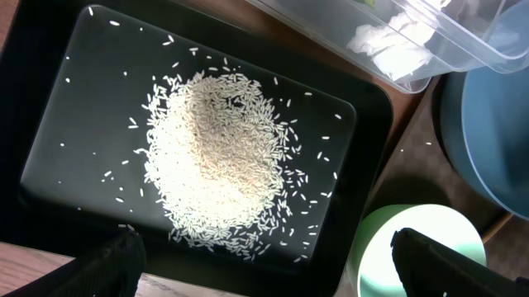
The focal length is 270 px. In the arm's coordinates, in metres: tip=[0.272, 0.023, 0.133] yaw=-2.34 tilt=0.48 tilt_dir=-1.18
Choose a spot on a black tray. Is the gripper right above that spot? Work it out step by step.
Black tray: pixel (45, 225)
Going straight down, the gripper lands at: (232, 185)
Offset right in the image ≈ -0.141 m
Offset up in the image ≈ -0.027 m
Image right, in the arm's axes = (cos(yaw), sin(yaw)) = (cos(-2.34), sin(-2.34)) = (-0.696, -0.718)
Image up, in the arm's axes = (-sin(yaw), cos(yaw)) = (0.718, -0.696)
Move = offset right × image right + offset up × image up = -0.141 × (-0.696, -0.718) + (-0.027) × (0.718, -0.696) = (0.079, 0.120) m
New position = tip + move = (0.272, 0.023) + (0.079, 0.120) = (0.351, 0.143) m
Length of the move = √(0.079² + 0.120²) = 0.144 m
Lined up (within 0.02 m)? 0.144 ≥ 0.02, so no
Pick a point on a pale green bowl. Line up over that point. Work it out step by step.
Pale green bowl: pixel (432, 219)
Going straight down, the gripper lands at: (232, 185)
Offset right in the image ≈ 0.175 m
Offset up in the image ≈ -0.030 m
Image right, in the arm's axes = (cos(yaw), sin(yaw)) = (cos(-2.34), sin(-2.34)) = (-0.696, -0.718)
Image up, in the arm's axes = (-sin(yaw), cos(yaw)) = (0.718, -0.696)
Move = offset right × image right + offset up × image up = 0.175 × (-0.696, -0.718) + (-0.030) × (0.718, -0.696) = (-0.143, -0.105) m
New position = tip + move = (0.272, 0.023) + (-0.143, -0.105) = (0.129, -0.082) m
Length of the move = √((-0.143)² + (-0.105)²) = 0.177 m
Lined up already (within 0.02 m)? 0.177 ≥ 0.02, so no
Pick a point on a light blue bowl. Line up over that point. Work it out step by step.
Light blue bowl: pixel (485, 95)
Going straight down, the gripper lands at: (232, 185)
Offset right in the image ≈ 0.258 m
Offset up in the image ≈ 0.088 m
Image right, in the arm's axes = (cos(yaw), sin(yaw)) = (cos(-2.34), sin(-2.34)) = (-0.696, -0.718)
Image up, in the arm's axes = (-sin(yaw), cos(yaw)) = (0.718, -0.696)
Move = offset right × image right + offset up × image up = 0.258 × (-0.696, -0.718) + 0.088 × (0.718, -0.696) = (-0.116, -0.246) m
New position = tip + move = (0.272, 0.023) + (-0.116, -0.246) = (0.156, -0.223) m
Length of the move = √((-0.116)² + (-0.246)²) = 0.272 m
Lined up already (within 0.02 m)? 0.272 ≥ 0.02, so no
